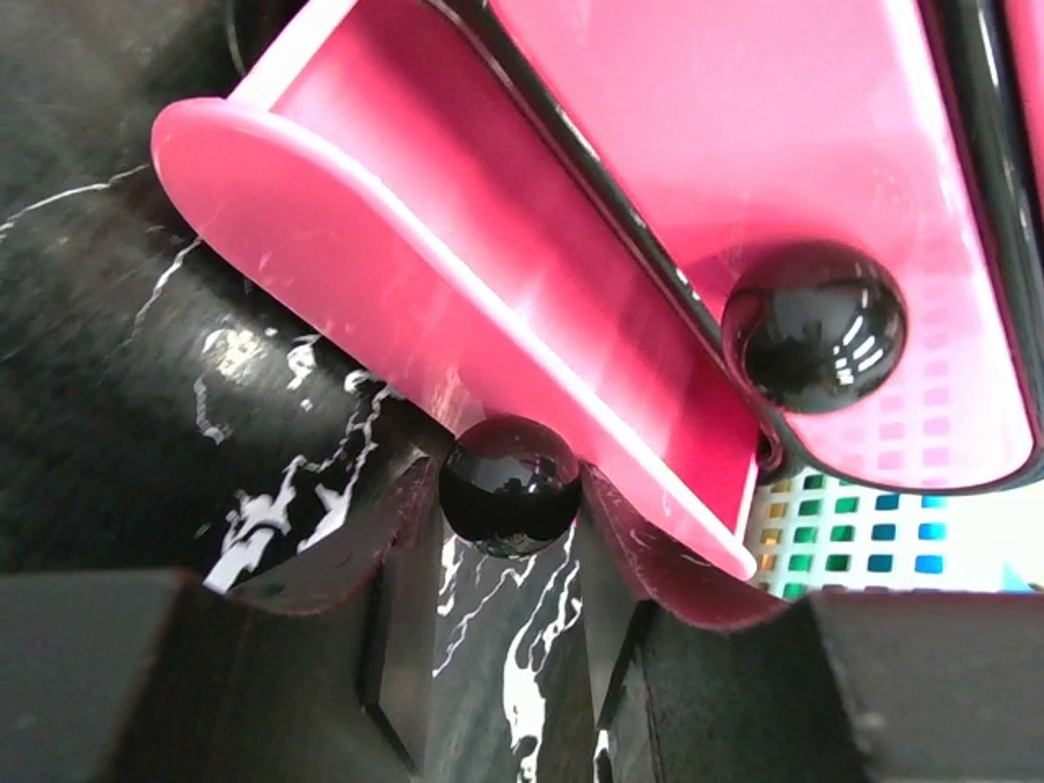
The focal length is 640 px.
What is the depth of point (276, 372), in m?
0.14
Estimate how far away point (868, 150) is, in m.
0.09
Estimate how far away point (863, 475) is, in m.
0.16
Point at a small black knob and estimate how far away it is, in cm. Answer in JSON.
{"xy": [509, 480], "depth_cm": 11.7}
